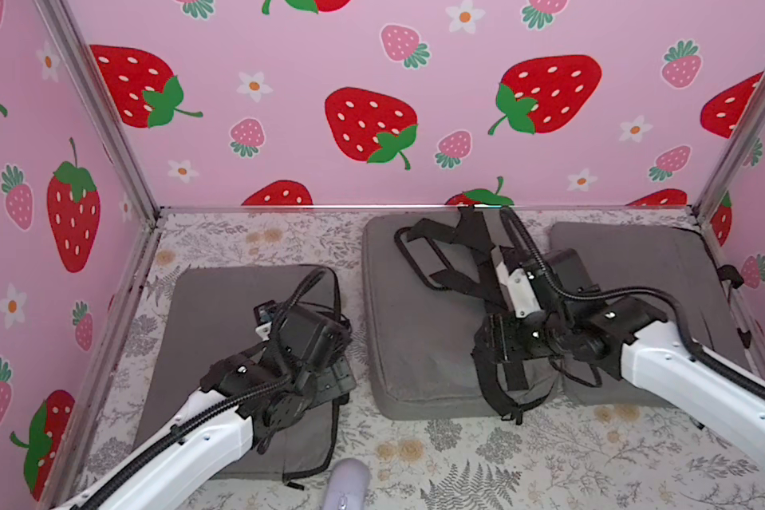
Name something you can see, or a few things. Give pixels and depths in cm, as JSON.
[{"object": "lilac computer mouse", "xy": [347, 484], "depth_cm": 85.7}]
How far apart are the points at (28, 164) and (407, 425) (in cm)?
68.8
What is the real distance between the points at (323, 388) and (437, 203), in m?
0.64
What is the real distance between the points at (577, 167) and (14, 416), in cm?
106.9
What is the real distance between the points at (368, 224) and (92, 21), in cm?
57.5
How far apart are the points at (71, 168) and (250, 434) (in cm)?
69.0
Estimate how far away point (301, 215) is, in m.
1.25
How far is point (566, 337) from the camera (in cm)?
65.2
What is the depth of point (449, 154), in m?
1.17
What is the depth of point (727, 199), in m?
1.21
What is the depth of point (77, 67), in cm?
96.9
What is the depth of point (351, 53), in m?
1.00
